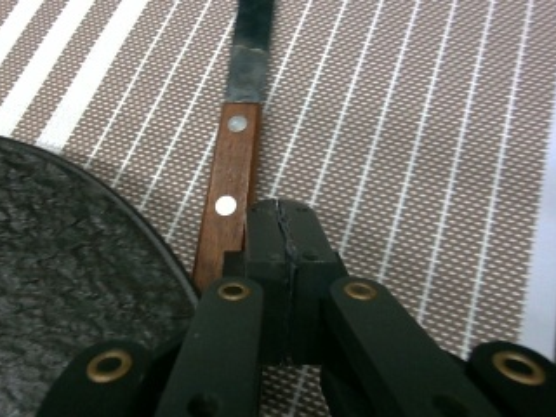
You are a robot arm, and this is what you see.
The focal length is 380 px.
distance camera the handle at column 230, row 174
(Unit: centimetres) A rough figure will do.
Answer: 10 centimetres
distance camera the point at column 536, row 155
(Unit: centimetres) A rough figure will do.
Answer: 13 centimetres
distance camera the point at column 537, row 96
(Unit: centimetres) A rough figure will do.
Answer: 13 centimetres
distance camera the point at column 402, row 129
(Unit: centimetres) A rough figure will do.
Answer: 13 centimetres
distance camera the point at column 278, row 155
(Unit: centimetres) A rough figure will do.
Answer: 13 centimetres
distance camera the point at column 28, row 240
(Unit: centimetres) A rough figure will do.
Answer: 10 centimetres
